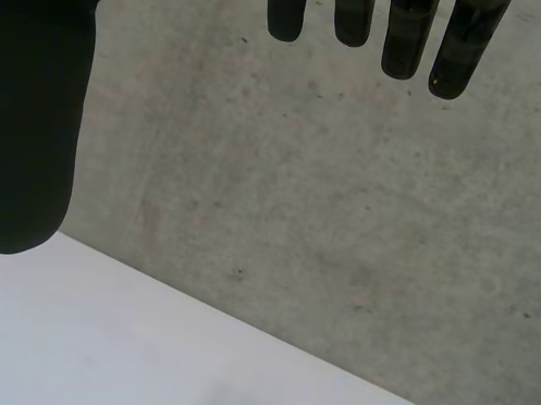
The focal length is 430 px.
How much farther off is the spot at [103, 212] than the spot at [476, 126]?
124 mm
Quick check: how far is the spot at [476, 126] from the spot at [103, 212]?
619 mm
So how far away from us is the spot at [422, 205] in this picture?
656 mm
